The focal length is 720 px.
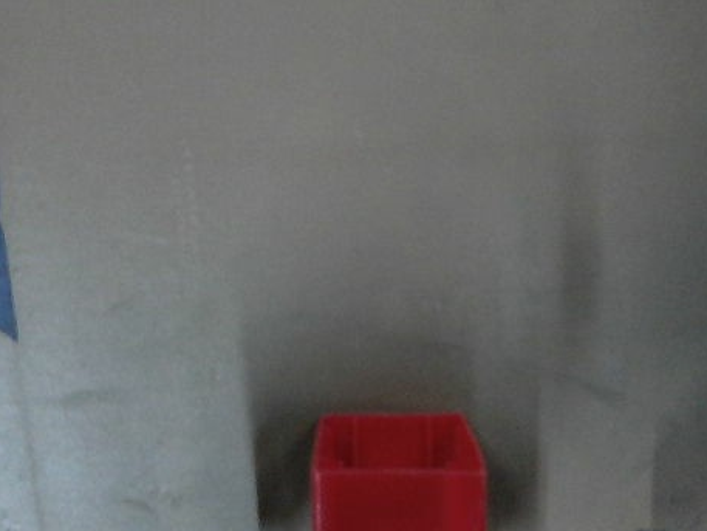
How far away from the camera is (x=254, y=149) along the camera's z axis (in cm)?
15.1

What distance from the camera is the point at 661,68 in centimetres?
14.8

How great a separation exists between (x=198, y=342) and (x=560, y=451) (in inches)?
3.30

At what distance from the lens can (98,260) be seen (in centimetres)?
15.4

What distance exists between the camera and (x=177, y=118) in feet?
0.494

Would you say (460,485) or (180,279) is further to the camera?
(180,279)

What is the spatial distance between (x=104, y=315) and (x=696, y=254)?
0.128 metres

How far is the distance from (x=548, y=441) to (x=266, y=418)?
63 mm

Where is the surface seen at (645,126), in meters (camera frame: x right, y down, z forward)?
(0.061, -0.029, 0.150)

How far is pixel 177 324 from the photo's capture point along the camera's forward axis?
156 millimetres

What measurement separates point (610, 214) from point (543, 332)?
0.029 meters

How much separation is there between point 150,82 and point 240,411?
7.2cm

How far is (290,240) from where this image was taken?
153mm

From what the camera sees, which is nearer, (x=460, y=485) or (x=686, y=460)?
(x=460, y=485)

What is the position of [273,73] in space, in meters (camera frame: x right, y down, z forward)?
(-0.016, -0.039, 0.149)

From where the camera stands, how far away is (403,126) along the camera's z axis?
0.493ft

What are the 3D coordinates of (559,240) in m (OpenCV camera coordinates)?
(0.044, -0.005, 0.153)

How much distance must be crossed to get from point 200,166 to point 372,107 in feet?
0.124

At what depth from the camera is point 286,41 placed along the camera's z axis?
0.487 feet

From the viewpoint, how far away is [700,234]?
0.152m
